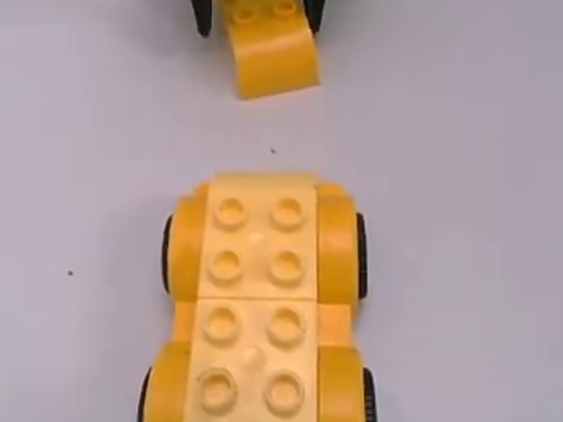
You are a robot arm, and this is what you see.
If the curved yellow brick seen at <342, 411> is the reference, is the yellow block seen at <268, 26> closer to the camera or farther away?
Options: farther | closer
farther
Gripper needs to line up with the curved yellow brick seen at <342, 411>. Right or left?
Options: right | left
right
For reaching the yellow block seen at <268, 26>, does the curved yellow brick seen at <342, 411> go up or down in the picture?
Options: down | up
up
